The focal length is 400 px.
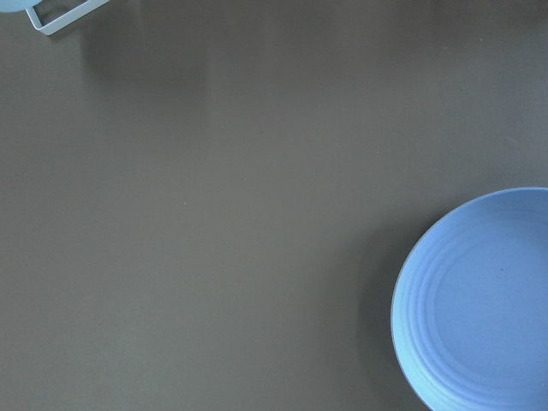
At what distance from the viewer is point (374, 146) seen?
1.179ft

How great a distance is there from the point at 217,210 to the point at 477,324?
256mm

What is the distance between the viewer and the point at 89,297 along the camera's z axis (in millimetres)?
390

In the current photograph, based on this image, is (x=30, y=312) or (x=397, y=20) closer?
(x=397, y=20)

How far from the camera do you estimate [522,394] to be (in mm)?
349

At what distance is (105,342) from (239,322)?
0.135 meters

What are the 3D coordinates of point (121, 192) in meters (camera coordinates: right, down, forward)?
(-0.146, -0.015, 0.380)

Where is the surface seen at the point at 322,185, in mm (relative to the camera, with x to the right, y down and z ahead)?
(44, -21, 365)

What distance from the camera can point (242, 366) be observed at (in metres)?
0.382

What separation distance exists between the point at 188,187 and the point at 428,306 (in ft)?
0.799

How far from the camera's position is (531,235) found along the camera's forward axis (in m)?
0.345

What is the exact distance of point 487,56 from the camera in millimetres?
347

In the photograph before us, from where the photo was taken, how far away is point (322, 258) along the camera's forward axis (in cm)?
37.0

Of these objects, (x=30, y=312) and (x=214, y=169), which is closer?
(x=214, y=169)

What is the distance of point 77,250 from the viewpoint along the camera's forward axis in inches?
15.26

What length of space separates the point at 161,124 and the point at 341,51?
17.7cm

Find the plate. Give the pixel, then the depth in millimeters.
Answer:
(480, 300), 353 millimeters
